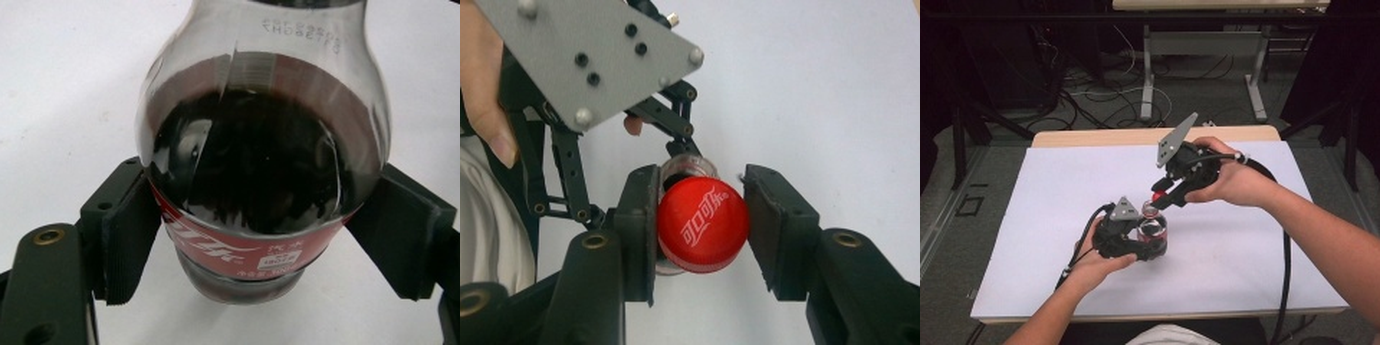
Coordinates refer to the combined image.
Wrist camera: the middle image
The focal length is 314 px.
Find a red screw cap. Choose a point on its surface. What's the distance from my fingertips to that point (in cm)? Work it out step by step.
Where the fingertips would meet: at (698, 190), depth ≈ 11.2 cm
Red screw cap: at (703, 223), depth ≈ 9.0 cm
Ahead = object depth − fingertip depth = 9.0 − 11.2 = -2.2 cm
Right of the fingertips ≈ 0.0 cm
Down from the fingertips ≈ 0.8 cm
Straight-line distance = √(ahead² + right² + down²) = √((-2.2)² + 0.0² + 0.8²) = 2.3 cm
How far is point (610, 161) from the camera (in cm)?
33.8
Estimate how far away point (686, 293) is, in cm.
29.6
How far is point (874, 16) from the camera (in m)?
0.418
